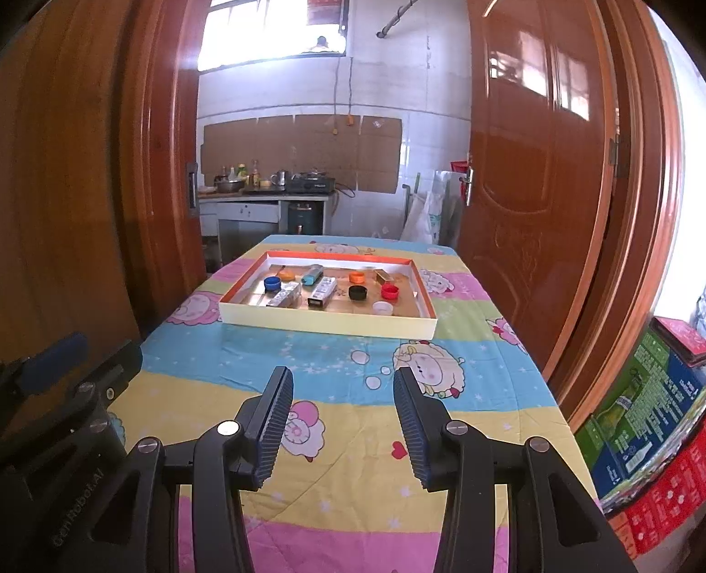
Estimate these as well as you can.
> How far does the point at <174, 97> lie from the point of view of this shot? (Unit: centimetres) Number only.
30.2
> Is the point at <498, 88> more remote from the camera than the point at <140, 286>? Reply YES or NO.
YES.
> Looking at this photo, would you say the point at <481, 453> is nearer to the camera than the point at <443, 174>? Reply YES or NO.
YES.
